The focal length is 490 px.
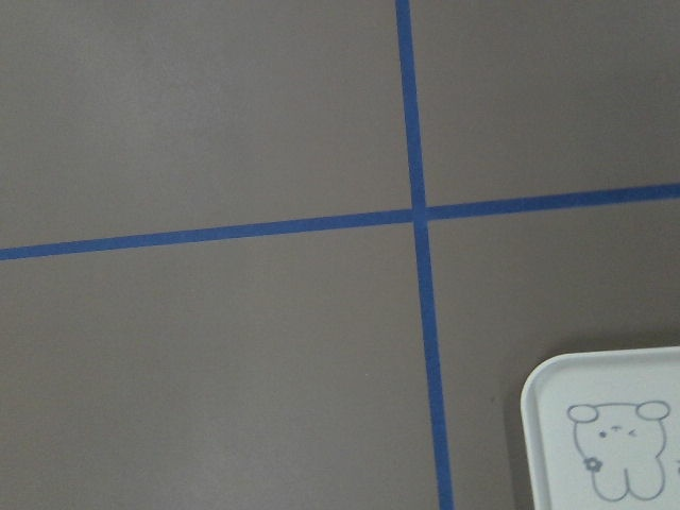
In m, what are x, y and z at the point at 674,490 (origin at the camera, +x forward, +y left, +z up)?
(0.306, -0.208, -0.145)

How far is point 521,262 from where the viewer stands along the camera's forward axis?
1.094 feet

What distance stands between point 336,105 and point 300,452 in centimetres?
25.8

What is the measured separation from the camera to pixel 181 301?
1.286 ft

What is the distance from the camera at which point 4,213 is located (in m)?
0.434

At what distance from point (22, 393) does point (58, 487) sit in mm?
85

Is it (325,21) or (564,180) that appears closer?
(564,180)

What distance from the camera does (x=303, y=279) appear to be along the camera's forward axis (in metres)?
0.369

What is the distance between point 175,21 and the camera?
1.318 ft

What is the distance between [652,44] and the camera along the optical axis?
319 mm

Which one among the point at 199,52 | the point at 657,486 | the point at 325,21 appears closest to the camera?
the point at 657,486

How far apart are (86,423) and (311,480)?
19.7 centimetres

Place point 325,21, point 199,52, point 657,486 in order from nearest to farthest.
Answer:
point 657,486, point 325,21, point 199,52

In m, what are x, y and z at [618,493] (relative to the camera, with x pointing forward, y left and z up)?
(0.313, -0.177, -0.150)

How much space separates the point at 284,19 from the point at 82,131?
195 mm

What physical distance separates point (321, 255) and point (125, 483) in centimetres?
24.6

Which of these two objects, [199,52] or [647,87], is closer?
[647,87]

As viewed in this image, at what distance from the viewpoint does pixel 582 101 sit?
1.076ft

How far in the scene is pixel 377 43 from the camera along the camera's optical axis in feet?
1.187

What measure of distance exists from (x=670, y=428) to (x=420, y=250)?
192mm

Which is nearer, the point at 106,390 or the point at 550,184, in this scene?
the point at 550,184

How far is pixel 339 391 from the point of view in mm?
360

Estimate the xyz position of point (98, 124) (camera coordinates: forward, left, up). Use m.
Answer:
(0.415, 0.204, 0.112)
